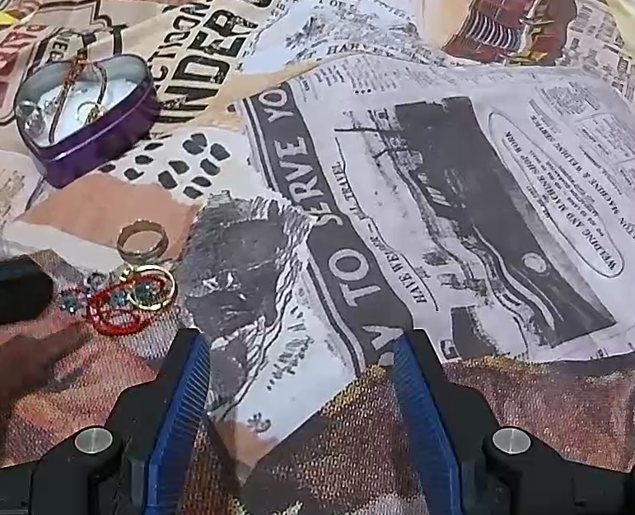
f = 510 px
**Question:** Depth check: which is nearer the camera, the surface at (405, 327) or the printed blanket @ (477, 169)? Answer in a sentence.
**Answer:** That would be the surface at (405, 327).

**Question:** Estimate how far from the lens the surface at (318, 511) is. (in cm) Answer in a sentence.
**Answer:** I'd say 13.4 centimetres.

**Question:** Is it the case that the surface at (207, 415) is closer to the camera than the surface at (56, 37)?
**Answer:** Yes

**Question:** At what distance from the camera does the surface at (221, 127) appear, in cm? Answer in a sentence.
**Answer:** I'd estimate 25.1 centimetres.

